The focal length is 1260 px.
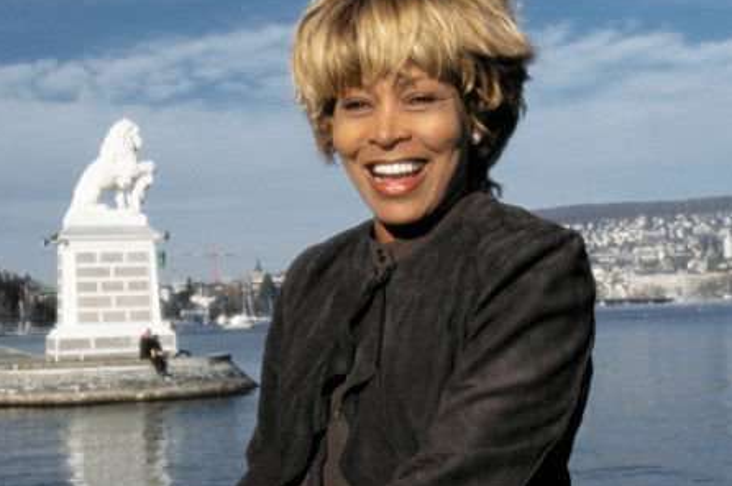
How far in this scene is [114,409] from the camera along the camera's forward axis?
3301 cm

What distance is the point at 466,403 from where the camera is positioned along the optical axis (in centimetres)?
189

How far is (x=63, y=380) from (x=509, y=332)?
111 ft

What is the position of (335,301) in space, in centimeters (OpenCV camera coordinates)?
(-5, 10, 222)

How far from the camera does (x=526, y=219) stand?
2097mm

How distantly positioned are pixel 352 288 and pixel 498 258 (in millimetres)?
325

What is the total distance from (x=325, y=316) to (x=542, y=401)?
46 cm

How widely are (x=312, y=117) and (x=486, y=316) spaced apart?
0.62 metres

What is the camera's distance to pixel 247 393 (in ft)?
123

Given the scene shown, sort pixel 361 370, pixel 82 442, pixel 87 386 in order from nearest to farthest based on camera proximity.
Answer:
pixel 361 370
pixel 82 442
pixel 87 386

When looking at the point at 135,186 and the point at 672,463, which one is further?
the point at 135,186

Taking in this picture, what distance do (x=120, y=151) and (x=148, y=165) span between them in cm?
98

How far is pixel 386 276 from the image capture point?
219 centimetres

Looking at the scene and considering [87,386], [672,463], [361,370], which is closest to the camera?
[361,370]

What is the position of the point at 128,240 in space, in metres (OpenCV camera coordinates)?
(-6.85, -0.05, 36.69)

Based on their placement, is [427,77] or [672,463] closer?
[427,77]

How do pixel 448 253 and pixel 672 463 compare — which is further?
pixel 672 463

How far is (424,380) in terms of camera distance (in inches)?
79.5

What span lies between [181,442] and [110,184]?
12.7 m

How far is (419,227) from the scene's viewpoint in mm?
2281

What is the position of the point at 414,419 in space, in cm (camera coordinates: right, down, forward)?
(8, 28, 202)

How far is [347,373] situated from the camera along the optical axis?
2113mm

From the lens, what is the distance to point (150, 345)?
35888mm
